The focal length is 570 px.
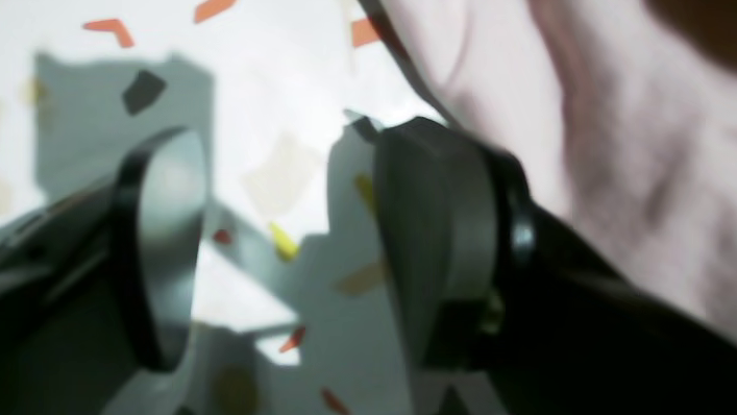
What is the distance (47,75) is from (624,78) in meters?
0.127

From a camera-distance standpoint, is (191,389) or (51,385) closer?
(51,385)

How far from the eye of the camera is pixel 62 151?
122 millimetres

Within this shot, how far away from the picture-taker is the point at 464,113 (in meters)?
0.125

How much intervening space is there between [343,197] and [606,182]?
5.9cm

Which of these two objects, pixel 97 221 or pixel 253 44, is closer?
pixel 97 221

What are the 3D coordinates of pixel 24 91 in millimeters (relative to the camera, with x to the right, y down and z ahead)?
(-77, -26, 121)

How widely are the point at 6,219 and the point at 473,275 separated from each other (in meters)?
0.106

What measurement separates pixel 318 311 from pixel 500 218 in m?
0.059

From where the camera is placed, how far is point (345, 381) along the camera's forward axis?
0.425ft

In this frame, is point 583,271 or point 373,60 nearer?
point 583,271

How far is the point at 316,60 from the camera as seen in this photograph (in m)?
0.123

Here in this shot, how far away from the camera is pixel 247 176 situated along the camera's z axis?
12.5 centimetres

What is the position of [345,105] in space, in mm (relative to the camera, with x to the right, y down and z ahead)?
(-5, -22, 124)

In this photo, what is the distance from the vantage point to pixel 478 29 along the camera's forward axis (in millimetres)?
125

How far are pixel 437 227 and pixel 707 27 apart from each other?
8.7cm

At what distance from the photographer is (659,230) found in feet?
0.433

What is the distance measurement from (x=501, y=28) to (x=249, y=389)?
0.324ft

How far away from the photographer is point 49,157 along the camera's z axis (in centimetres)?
12.2

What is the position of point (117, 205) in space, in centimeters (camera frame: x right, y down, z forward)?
(-3.7, 0.0, 8.1)

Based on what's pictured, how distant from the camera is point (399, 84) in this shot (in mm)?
124
